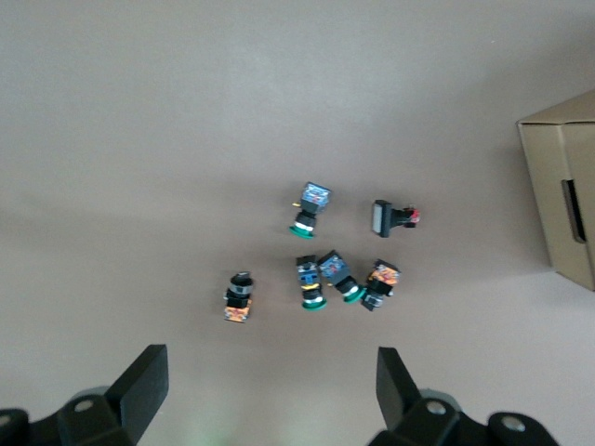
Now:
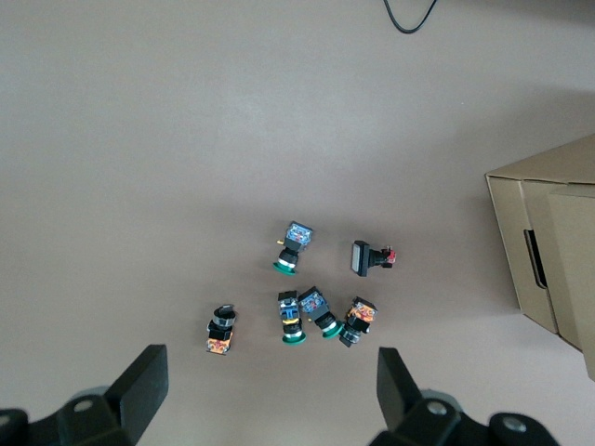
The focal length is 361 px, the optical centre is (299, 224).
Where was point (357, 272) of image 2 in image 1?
[378, 233]
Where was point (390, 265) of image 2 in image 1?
[414, 224]
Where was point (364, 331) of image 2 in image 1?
[387, 294]
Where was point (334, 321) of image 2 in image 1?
[355, 286]
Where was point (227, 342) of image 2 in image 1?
[245, 310]
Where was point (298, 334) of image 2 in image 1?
[319, 299]
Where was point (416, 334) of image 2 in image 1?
[441, 296]
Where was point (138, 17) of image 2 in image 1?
out of view
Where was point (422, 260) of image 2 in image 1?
[447, 218]
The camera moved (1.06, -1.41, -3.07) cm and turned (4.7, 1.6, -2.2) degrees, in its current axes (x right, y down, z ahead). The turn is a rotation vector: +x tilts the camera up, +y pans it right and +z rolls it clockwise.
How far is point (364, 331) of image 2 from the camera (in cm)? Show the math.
In image 1: (387, 294)
Lens distortion: small
Corrected for the turn = (387, 294) rotated by (-4.7, -1.6, 2.2) degrees = (375, 328)
Disparity in x = 375 − 364 = 11 px
Pixels from centre = 375 − 299 = 76 px
Depth = (focal length × move right − pixels from centre × move ahead) ÷ disparity = (361 × 1.06 − 76 × (-3.07)) ÷ 11 = (382.66 − (-233.32)) ÷ 11 = 615.98 ÷ 11 = 56.0 cm
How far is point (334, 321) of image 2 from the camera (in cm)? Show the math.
In image 1: (355, 286)
Lens distortion: small
Corrected for the turn = (355, 286) rotated by (-4.7, -1.6, 2.2) degrees = (343, 319)
Disparity in x = 343 − 334 = 9 px, too small to triangulate
Estimated depth ≈ 56.3 cm
